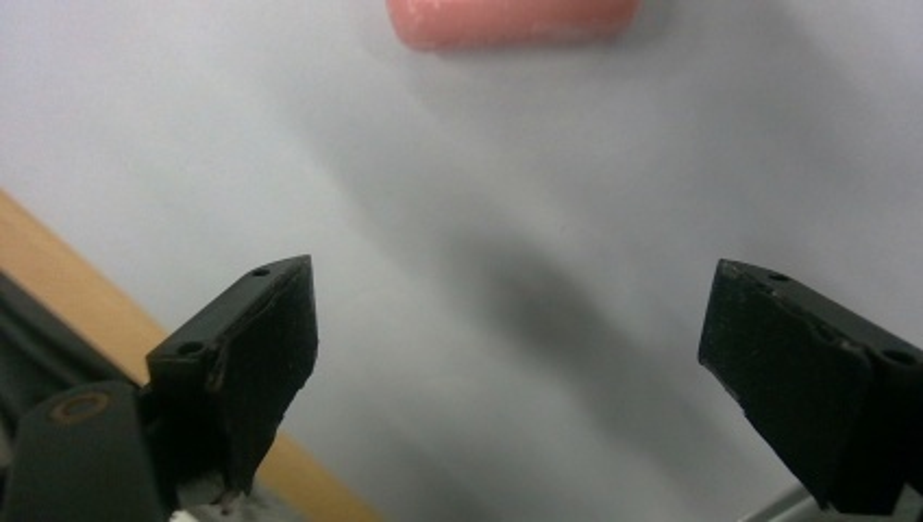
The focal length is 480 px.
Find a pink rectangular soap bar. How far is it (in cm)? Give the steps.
Position in the image: (436, 25)
Endpoints: (395, 25), (625, 25)
Apparent span = 625 - 395 = 230 px
True span: about 4.8 cm
Depth = focal length * true span / apparent span = 480 * 4.8 / 230 = 10.0 cm
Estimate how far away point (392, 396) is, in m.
0.147
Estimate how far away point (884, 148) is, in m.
0.114
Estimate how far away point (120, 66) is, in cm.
13.1
